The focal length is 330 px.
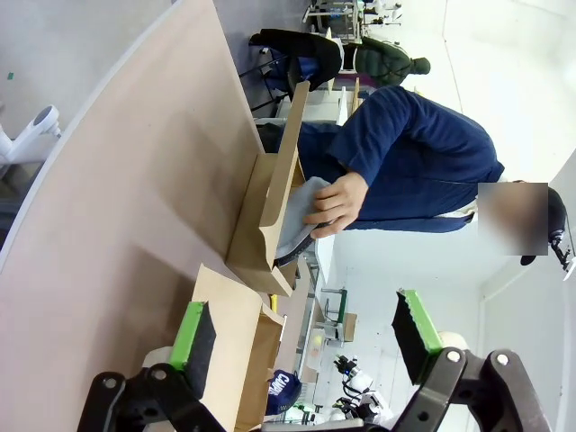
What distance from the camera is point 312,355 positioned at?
2.324 m

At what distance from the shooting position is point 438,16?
9.387ft

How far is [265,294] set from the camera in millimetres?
793

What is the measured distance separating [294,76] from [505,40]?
8.811 ft

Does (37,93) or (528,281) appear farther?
(528,281)

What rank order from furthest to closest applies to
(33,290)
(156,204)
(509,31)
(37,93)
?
(509,31) > (37,93) > (156,204) > (33,290)

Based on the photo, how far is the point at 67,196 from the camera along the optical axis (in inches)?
9.30

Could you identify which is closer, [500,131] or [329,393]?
[500,131]

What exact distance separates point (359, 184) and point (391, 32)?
353.2 centimetres

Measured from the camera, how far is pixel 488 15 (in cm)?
259.4

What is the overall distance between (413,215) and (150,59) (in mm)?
715

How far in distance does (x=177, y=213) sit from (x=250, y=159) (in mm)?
245

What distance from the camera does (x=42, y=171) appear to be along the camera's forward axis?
20.8 centimetres

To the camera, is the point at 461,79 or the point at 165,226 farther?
the point at 461,79

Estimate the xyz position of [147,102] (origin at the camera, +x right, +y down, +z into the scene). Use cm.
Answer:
(-15.4, -13.0, 31.9)

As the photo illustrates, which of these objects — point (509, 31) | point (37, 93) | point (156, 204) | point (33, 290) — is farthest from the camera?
point (509, 31)

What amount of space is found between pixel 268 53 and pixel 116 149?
2451 mm

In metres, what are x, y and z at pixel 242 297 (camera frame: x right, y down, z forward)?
(-0.060, 0.101, 0.421)

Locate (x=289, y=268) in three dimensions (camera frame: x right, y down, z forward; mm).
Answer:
(4, 106, 720)

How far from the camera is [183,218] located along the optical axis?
16.58 inches

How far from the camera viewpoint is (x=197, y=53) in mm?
394

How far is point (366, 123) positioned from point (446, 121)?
215 mm

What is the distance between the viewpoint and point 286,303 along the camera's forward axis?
3.263 ft
